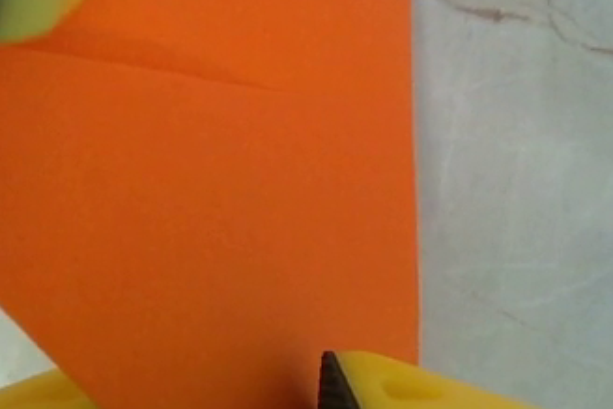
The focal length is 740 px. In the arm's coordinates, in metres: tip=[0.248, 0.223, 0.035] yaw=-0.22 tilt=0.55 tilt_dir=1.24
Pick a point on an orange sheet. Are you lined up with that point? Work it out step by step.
Orange sheet: at (171, 183)
Where the gripper would land: (234, 389)
Offset right in the picture ≈ -0.008 m
Offset up in the picture ≈ 0.026 m
Picture right, in the arm's axes = (cos(yaw), sin(yaw)) = (cos(-0.22), sin(-0.22)) = (0.976, -0.218)
Picture up, in the arm's axes = (-sin(yaw), cos(yaw)) = (0.218, 0.976)
Move = offset right · picture right + offset up · picture up = -0.008 · (0.976, -0.218) + 0.026 · (0.218, 0.976) = (-0.002, 0.027) m
Target = tip + move = (0.248, 0.223) + (-0.002, 0.027) = (0.246, 0.250) m
Distance to move = √((-0.002)² + 0.027²) = 0.027 m
Lined up (within 0.02 m)? 0.027 ≥ 0.02, so no
